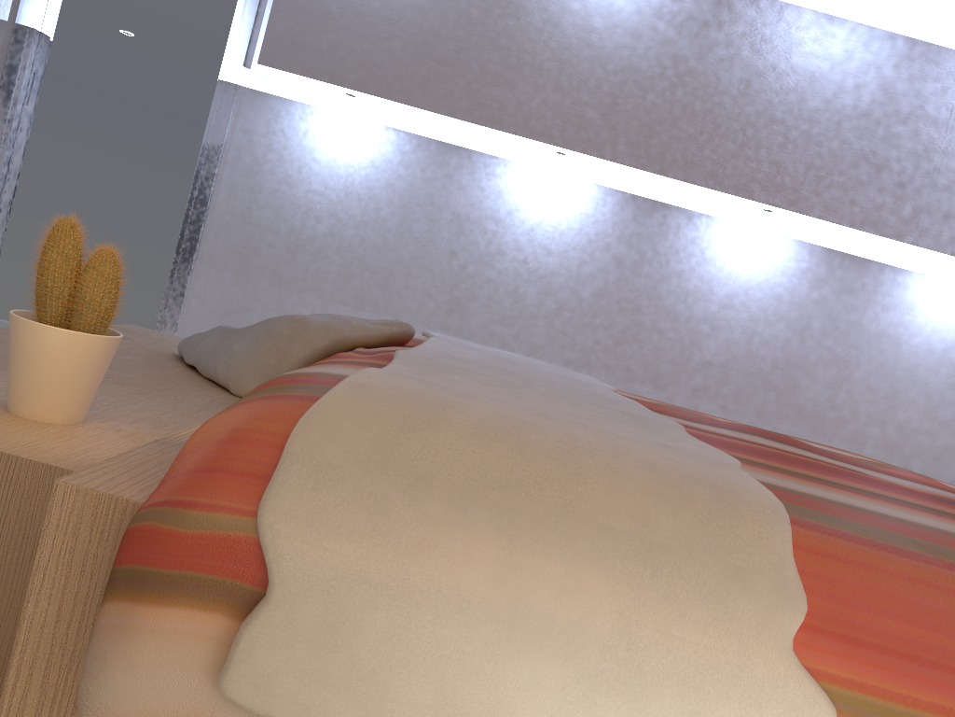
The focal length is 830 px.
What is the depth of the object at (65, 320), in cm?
114.3
